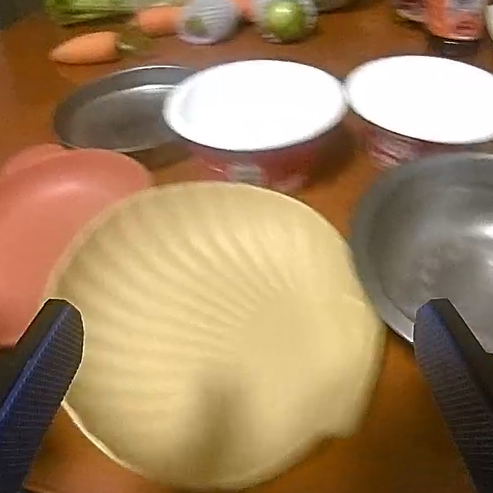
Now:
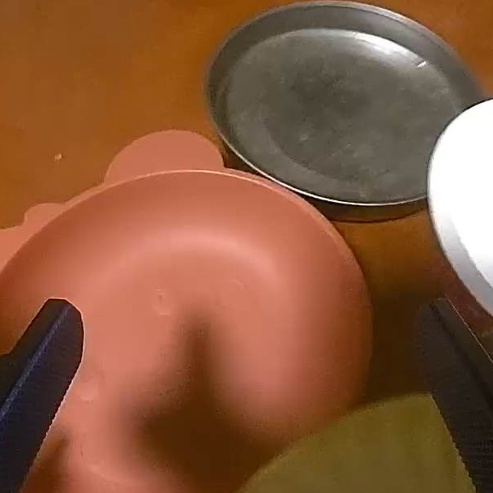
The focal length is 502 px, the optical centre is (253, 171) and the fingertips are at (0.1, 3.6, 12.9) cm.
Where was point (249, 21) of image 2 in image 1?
[73, 92]
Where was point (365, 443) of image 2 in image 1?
[161, 208]
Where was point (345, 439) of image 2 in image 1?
[140, 206]
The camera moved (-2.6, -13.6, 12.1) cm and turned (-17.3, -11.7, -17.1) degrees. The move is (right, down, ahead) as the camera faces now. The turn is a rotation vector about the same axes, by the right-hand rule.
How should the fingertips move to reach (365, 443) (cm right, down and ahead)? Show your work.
Match in image 1: (161, 208)
Lens distortion: too large to triangulate
Depth by eye ≈ 11.7 cm
Right of the camera ≈ 3.0 cm
Down from the camera ≈ 7.2 cm
Offset = (right, down, depth) - fingertips = (3.0, 7.2, 11.7) - (0.1, 3.6, 12.9) = (2.9, 3.6, -1.2) cm
Between the fingers? no
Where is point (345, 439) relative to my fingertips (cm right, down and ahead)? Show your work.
Match in image 1: (140, 206)
Lens distortion: too large to triangulate
Depth by eye ≈ 11.8 cm
Right of the camera ≈ 2.5 cm
Down from the camera ≈ 7.1 cm
Offset = (right, down, depth) - fingertips = (2.5, 7.1, 11.8) - (0.1, 3.6, 12.9) = (2.4, 3.5, -1.1) cm
Between the fingers? no
